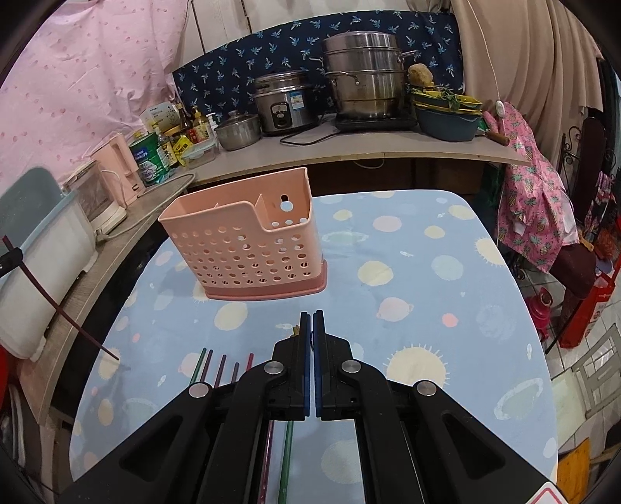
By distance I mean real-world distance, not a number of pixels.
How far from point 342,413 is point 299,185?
0.824ft

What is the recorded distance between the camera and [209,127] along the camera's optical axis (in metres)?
0.943

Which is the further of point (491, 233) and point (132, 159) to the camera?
point (491, 233)

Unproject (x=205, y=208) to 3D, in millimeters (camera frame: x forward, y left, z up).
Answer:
(301, 145, 71)

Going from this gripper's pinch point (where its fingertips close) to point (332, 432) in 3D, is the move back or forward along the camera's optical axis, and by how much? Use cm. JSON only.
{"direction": "forward", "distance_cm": 5.4}

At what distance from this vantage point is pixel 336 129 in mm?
796

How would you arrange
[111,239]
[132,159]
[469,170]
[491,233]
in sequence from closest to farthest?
[111,239]
[132,159]
[469,170]
[491,233]

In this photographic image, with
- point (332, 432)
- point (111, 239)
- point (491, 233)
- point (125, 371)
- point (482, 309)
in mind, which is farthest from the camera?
point (491, 233)

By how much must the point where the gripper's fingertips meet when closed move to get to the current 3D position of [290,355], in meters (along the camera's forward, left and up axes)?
(-0.041, 0.009, 0.000)

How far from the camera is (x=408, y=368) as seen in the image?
213 mm

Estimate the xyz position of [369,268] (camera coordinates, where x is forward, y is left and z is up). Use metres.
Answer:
(0.324, -0.079, -0.010)

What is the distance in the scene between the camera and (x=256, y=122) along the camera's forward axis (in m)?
0.822

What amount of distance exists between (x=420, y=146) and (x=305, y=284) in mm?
540

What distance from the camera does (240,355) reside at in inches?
10.33

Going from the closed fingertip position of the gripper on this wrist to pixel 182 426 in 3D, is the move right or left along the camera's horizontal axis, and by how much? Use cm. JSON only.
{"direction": "left", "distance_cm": 3.7}

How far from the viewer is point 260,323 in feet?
0.956

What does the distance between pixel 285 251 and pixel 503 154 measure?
28.58 inches

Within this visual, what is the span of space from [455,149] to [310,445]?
0.738 metres

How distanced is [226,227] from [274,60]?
1065mm

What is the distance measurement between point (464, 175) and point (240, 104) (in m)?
1.100

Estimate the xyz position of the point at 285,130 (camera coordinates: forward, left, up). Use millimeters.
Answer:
(827, 104, 501)

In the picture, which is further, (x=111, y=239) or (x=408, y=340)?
(x=111, y=239)

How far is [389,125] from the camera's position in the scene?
68.2cm

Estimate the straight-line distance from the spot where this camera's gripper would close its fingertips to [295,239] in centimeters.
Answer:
14.6

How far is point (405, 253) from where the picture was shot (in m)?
0.330

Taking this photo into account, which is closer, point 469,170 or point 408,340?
point 408,340

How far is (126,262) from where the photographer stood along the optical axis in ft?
1.809
